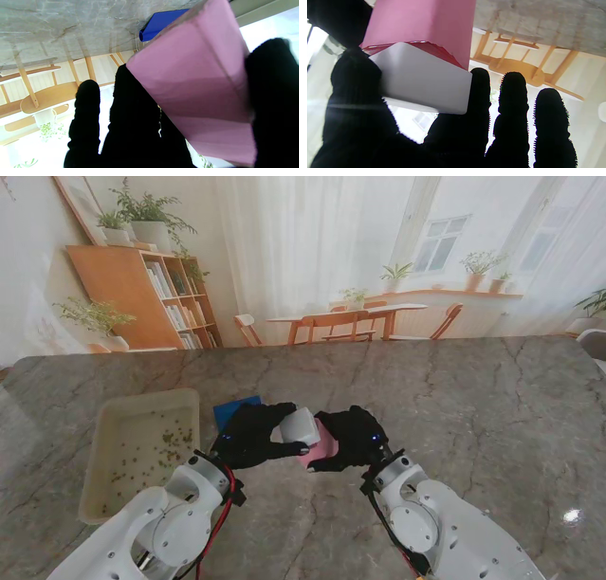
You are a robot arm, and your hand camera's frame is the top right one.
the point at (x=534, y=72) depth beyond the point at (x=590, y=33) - 14.8 cm.
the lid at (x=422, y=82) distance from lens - 8.6 cm.
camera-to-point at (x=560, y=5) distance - 27.8 cm.
